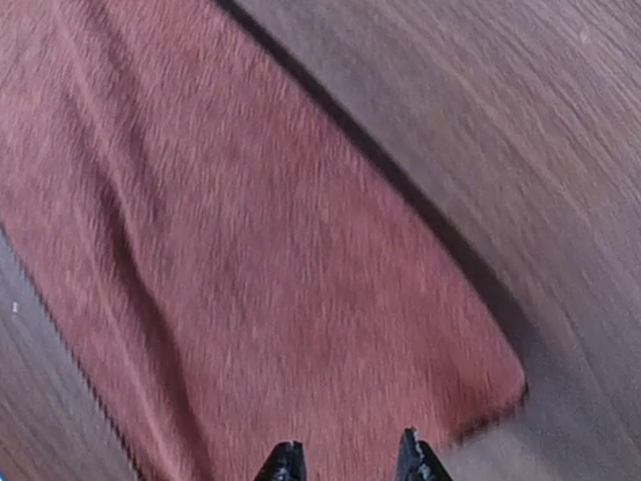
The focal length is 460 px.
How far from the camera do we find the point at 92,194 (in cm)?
17.0

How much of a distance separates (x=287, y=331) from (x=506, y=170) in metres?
0.089

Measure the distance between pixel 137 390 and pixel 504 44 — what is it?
0.619 ft

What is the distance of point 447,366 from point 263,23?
13.2cm

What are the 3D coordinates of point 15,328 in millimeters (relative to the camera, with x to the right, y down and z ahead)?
(-151, 45, 191)

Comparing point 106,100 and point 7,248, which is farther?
point 7,248

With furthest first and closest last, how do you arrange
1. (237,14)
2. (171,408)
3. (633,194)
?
(171,408) > (237,14) > (633,194)

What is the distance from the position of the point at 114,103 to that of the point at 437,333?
147mm

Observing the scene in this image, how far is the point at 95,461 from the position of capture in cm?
18.6

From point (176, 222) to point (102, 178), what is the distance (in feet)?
0.131

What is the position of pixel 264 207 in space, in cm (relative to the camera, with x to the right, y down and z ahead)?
(-1.9, -1.1, 15.3)

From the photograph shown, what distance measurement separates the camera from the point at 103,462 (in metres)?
0.184

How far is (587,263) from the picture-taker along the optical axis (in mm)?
129

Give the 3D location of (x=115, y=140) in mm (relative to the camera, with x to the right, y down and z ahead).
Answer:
(-81, -38, 166)

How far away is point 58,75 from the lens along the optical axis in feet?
0.564

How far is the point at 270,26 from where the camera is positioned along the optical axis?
0.147 meters

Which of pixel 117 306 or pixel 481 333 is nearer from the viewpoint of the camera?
pixel 481 333

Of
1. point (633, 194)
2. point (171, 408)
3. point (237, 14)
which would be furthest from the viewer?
point (171, 408)

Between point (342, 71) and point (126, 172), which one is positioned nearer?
point (342, 71)

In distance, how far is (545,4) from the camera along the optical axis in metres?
0.124

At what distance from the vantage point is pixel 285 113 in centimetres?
14.8

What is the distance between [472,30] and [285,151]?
73 millimetres

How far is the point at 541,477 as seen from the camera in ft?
0.451
